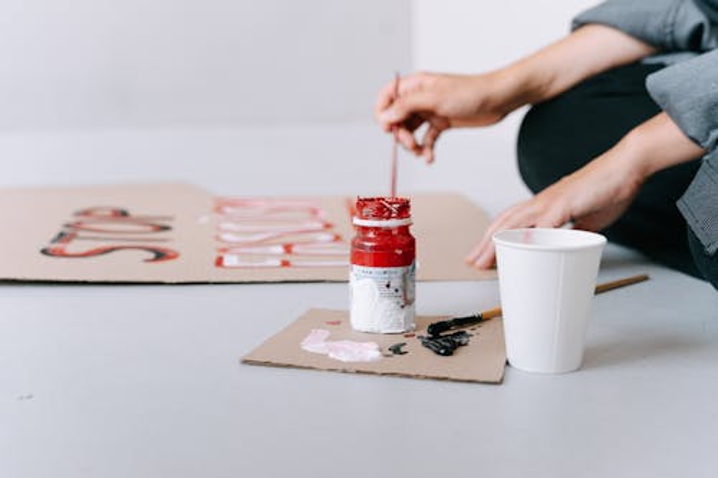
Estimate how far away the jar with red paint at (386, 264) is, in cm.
109.4
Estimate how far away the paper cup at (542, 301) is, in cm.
97.1
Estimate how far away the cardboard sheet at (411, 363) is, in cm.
103.4
